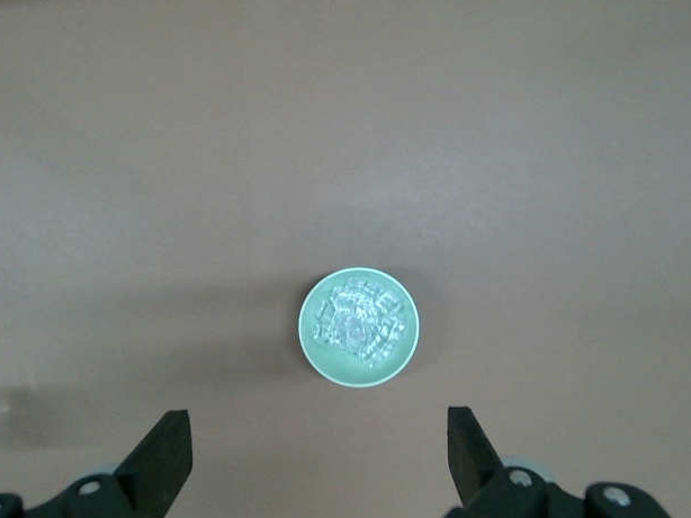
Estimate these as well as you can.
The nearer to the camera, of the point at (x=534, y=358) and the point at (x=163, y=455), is the point at (x=163, y=455).
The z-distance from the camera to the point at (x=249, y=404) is 54.5 centimeters.
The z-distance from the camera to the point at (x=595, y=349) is 53.4 centimeters.
